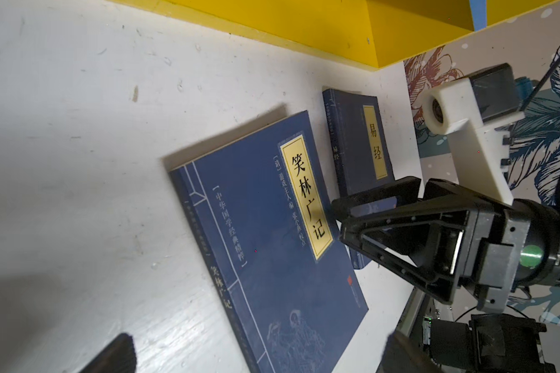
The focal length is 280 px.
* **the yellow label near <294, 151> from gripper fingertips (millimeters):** 145
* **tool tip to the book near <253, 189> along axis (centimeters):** 9.7
